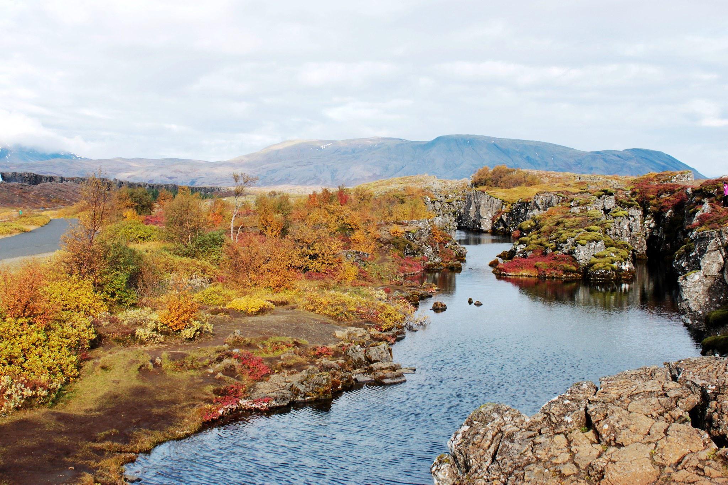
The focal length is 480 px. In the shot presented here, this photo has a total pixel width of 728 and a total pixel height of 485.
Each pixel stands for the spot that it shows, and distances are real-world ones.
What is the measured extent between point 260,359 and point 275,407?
19.1 ft

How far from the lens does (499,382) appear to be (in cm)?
3700

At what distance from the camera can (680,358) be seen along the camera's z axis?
42.1 metres

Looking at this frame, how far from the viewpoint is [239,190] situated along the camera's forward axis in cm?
7888

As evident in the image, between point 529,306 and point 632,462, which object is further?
point 529,306

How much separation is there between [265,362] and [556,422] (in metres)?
23.5

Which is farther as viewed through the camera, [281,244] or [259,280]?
[281,244]

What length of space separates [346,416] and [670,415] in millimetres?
18979

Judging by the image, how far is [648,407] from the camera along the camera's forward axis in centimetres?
1833

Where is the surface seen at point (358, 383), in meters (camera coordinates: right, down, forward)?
(-0.45, 10.91, 36.97)

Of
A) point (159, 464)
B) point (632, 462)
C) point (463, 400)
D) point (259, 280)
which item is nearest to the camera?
point (632, 462)

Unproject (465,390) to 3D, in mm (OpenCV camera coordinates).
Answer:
(7523, 10989, 35375)

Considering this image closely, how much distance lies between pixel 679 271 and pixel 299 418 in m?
51.4

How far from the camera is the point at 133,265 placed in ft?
159

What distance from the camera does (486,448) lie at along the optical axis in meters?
20.1

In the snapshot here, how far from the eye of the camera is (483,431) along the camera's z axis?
20.8 metres

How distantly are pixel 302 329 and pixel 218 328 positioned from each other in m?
7.74

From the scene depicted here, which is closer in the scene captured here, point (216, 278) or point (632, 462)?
point (632, 462)

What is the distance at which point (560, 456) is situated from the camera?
1805 cm

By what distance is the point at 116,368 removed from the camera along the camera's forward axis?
1272 inches

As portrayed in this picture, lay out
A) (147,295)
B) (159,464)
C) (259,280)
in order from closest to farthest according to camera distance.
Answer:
(159,464), (147,295), (259,280)

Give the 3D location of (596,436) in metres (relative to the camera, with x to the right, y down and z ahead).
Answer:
(8.90, 7.41, 18.25)

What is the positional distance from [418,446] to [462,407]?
6.21m
